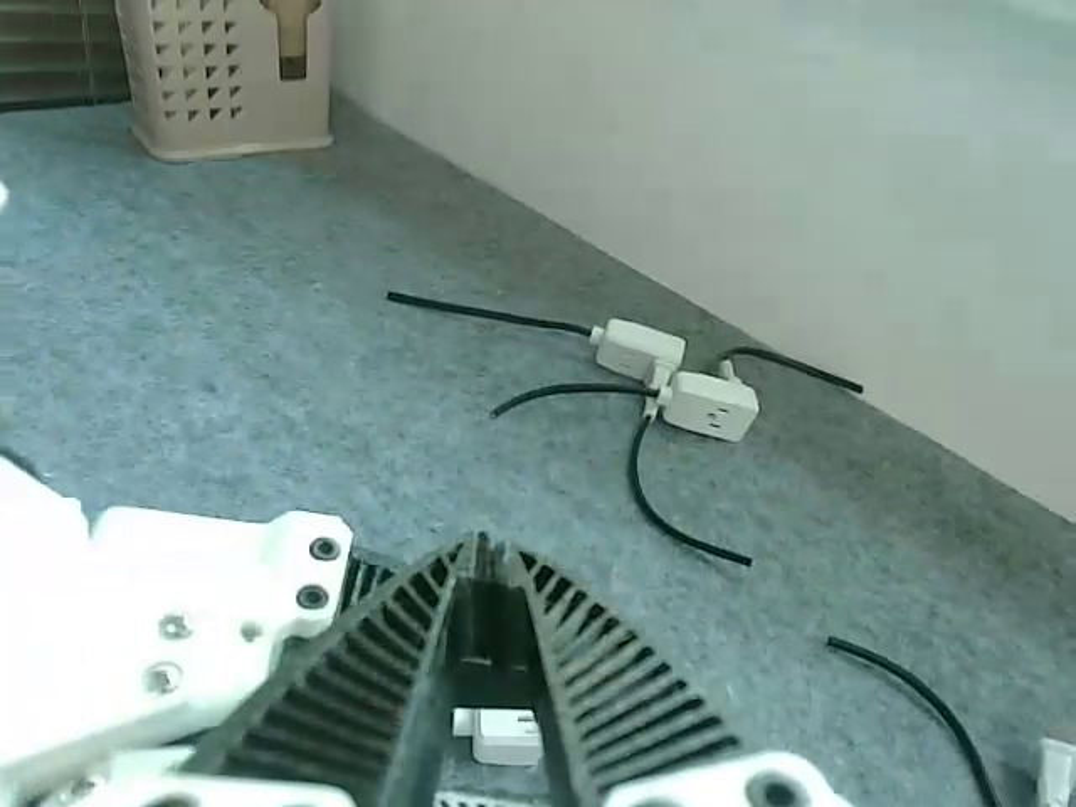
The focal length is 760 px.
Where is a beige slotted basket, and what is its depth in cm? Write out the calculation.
Location: (227, 68)
Edges: (129, 81), (328, 77)
Size in the image = sqrt((328 - 129)^2 + (81 - 77)^2) = 199 px
True size: about 15.5 cm
Depth = focal length * true size / size in the image = 760 * 15.5 / 199 = 59.2 cm
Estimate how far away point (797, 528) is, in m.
0.42
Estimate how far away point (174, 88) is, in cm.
58.4
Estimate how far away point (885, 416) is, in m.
0.52
